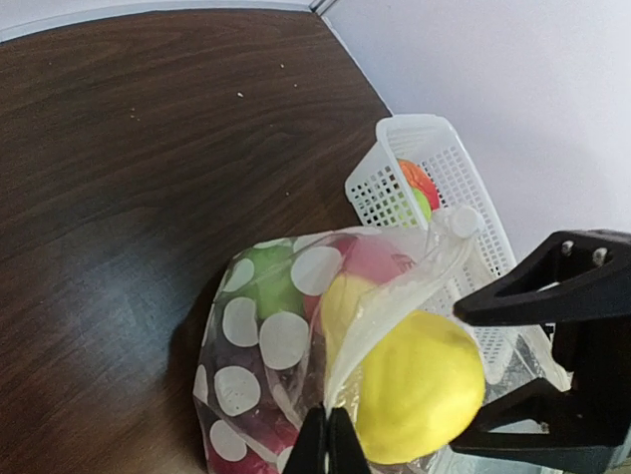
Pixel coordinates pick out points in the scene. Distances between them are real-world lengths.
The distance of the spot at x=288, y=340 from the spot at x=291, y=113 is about 33 cm.
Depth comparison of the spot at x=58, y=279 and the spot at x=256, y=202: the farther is the spot at x=256, y=202.
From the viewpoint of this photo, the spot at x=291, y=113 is 42 cm away.
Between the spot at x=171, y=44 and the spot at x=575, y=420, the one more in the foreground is the spot at x=575, y=420.
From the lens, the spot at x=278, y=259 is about 22 cm away.
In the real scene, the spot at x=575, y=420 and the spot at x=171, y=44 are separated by 48 cm, point to point.
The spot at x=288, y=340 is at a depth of 17 cm.
